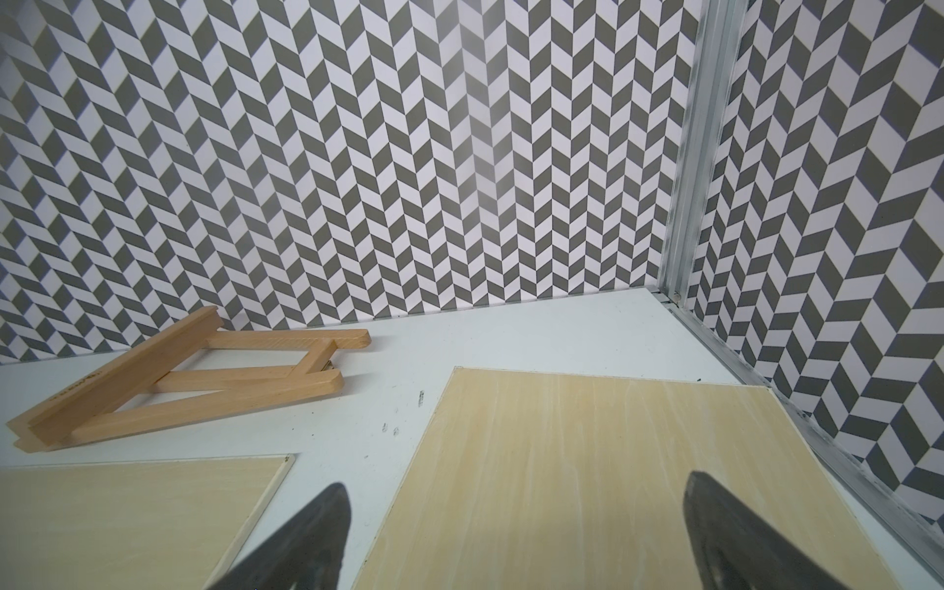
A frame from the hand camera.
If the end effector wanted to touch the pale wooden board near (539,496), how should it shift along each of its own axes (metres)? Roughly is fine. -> 0.04 m to the right, then 0.13 m down, then 0.09 m forward.
